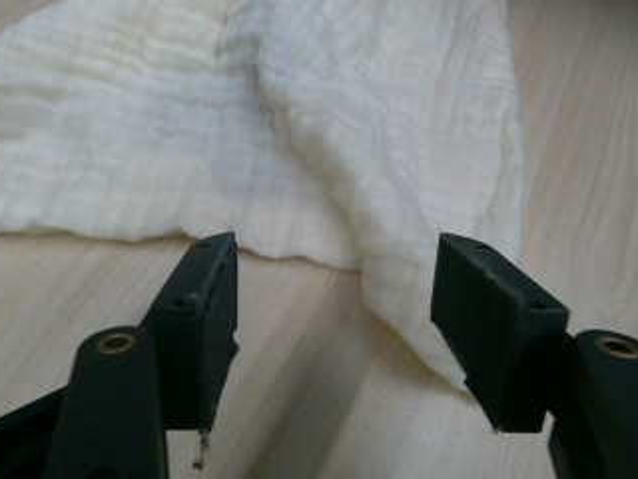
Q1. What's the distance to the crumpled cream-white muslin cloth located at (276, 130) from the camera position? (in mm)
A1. 172 mm.

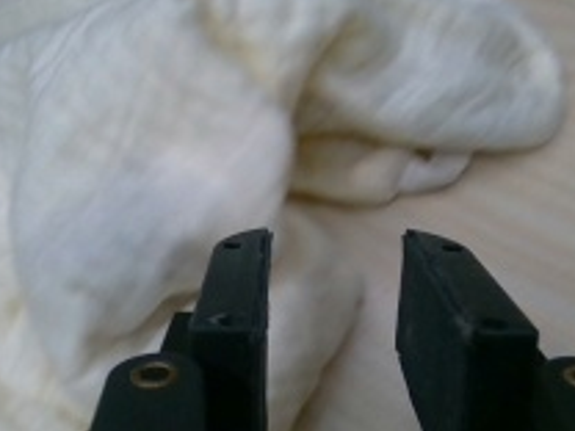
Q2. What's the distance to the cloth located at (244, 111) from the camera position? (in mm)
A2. 150 mm.

